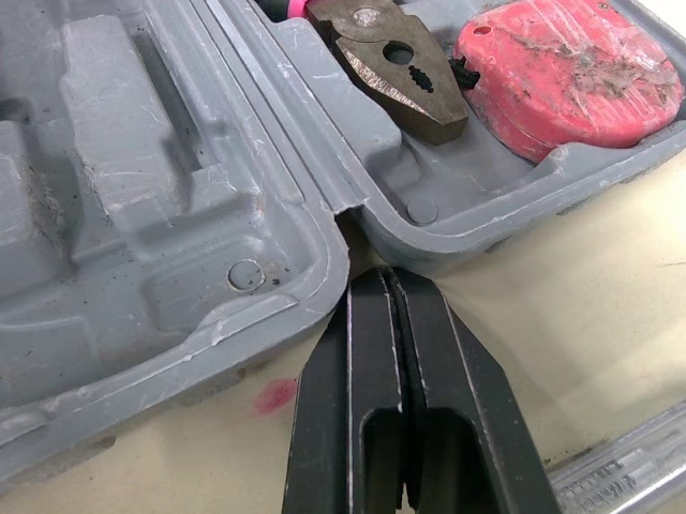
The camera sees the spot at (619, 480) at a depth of 8.7 cm.
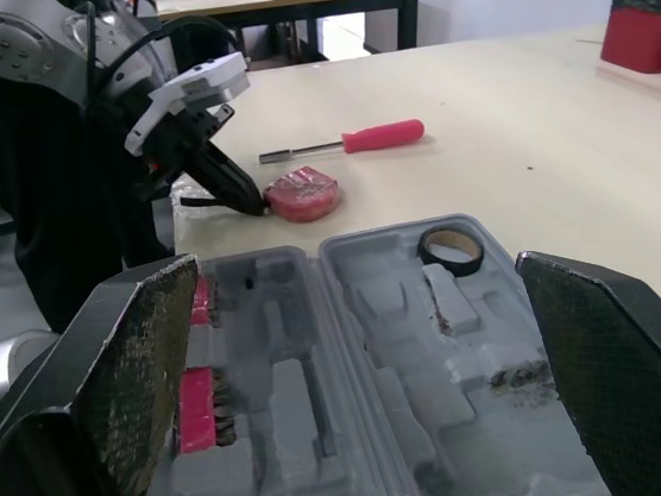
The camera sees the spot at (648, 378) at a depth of 6.4 cm.
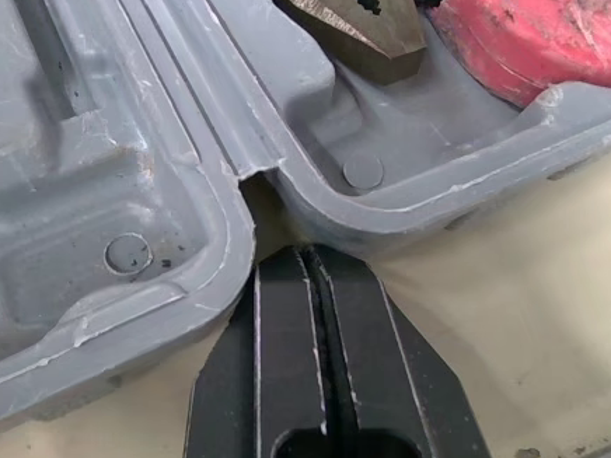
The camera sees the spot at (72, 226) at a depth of 9.4 cm.
